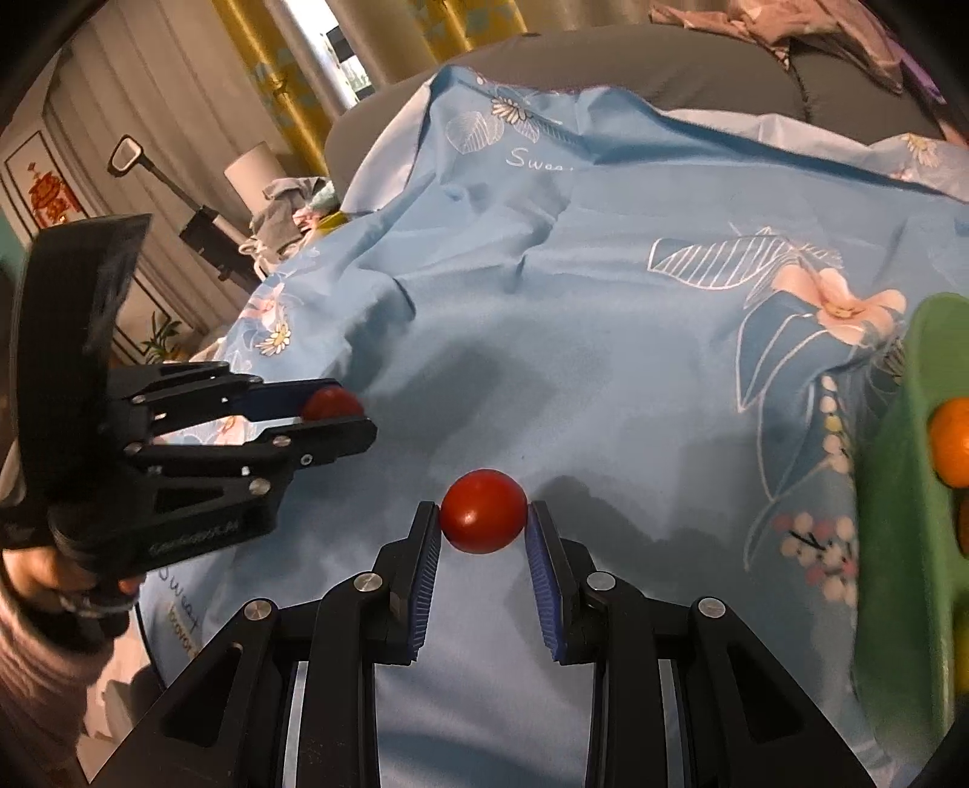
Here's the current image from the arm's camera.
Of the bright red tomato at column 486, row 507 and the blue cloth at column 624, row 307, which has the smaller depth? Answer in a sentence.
Weighing the bright red tomato at column 486, row 507 against the blue cloth at column 624, row 307 for camera distance, the nearer is the bright red tomato.
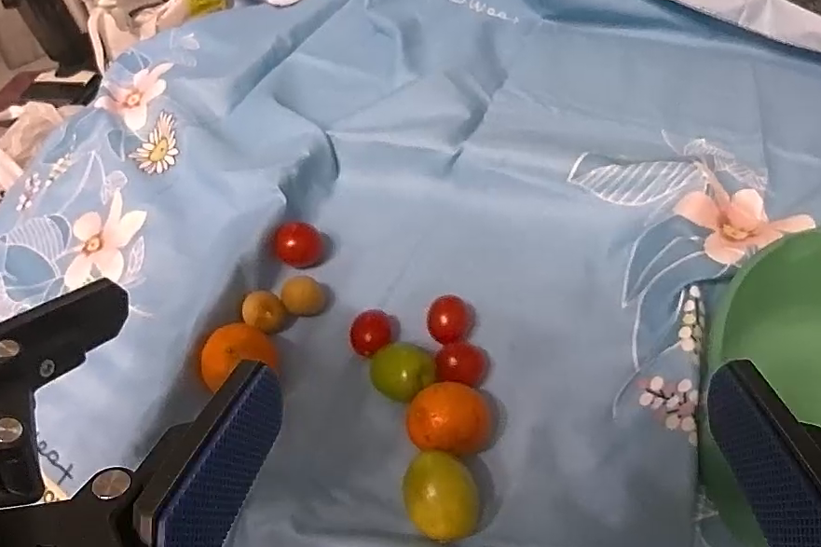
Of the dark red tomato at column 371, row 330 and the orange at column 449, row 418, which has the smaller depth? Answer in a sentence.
Weighing the dark red tomato at column 371, row 330 against the orange at column 449, row 418 for camera distance, the nearer is the orange.
